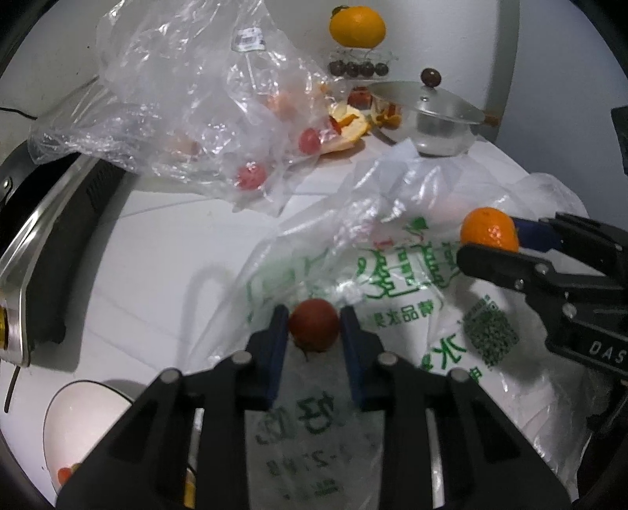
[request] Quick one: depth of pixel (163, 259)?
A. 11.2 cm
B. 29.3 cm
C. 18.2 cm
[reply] C
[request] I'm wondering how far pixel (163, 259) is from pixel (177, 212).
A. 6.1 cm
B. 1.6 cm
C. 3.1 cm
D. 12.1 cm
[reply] A
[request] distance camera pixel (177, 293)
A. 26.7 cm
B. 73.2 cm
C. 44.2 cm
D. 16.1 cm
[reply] D
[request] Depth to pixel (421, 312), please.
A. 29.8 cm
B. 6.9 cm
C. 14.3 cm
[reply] C
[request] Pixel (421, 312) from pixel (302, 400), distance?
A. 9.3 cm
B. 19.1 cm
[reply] A
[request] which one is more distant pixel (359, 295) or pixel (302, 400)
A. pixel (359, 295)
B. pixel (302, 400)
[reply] A
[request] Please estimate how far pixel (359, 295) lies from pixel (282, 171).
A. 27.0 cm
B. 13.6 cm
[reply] B
